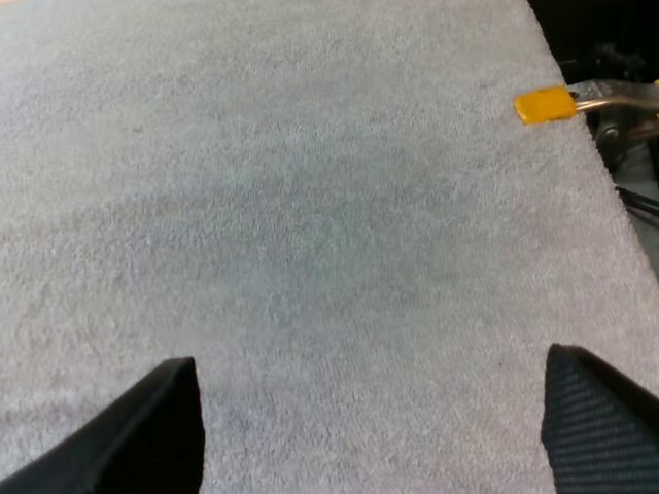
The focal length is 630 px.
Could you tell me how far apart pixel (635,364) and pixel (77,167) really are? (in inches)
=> Around 14.4 in.
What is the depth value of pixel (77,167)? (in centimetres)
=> 43.7 cm or so.
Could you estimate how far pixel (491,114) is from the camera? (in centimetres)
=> Approximately 41.2 cm.
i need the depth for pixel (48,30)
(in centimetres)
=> Estimated at 56.1 cm.
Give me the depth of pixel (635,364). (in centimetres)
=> That's 29.4 cm.
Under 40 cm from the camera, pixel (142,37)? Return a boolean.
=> false
